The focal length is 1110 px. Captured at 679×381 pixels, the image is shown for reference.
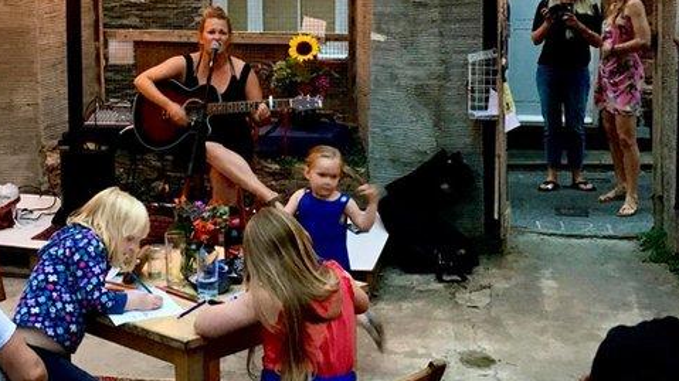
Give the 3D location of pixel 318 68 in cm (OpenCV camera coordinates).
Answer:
(-17, -98, 887)

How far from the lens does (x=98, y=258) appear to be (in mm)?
4032

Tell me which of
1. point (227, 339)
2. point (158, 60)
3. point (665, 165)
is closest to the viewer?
point (227, 339)

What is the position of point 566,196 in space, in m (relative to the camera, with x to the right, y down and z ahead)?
(1.82, 0.04, 9.24)

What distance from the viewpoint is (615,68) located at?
8281 millimetres

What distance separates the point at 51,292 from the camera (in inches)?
157

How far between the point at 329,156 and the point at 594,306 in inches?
89.1

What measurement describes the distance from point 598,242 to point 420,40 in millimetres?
1927

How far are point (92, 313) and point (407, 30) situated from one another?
3959 millimetres

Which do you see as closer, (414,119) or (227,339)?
(227,339)

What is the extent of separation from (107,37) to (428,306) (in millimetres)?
4383

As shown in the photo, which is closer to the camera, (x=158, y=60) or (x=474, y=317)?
(x=474, y=317)

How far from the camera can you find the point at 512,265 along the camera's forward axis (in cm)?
754

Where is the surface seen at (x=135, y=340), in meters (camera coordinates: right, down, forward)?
(-0.76, 0.56, 4.10)

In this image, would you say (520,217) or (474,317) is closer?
(474,317)

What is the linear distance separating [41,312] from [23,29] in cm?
412

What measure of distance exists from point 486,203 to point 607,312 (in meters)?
1.26

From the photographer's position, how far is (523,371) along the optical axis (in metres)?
5.83

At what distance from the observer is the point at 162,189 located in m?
7.87

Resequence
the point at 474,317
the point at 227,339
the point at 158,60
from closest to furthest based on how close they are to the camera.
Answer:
1. the point at 227,339
2. the point at 474,317
3. the point at 158,60

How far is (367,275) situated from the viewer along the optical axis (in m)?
6.77

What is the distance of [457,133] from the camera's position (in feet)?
24.9

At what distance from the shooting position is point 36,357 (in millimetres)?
3481
